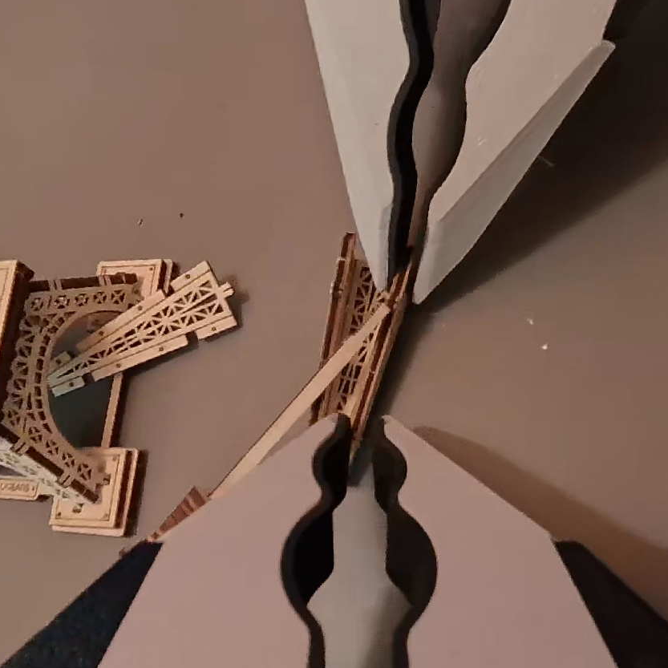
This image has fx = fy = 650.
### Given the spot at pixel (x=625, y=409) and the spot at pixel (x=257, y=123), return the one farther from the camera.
the spot at pixel (x=257, y=123)

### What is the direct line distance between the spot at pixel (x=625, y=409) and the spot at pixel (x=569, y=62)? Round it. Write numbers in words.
seven centimetres

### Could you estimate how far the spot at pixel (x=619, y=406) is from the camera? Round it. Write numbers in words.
fifteen centimetres

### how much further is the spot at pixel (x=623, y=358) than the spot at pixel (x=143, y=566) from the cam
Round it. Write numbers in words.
six centimetres

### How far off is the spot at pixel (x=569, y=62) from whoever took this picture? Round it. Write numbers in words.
thirteen centimetres

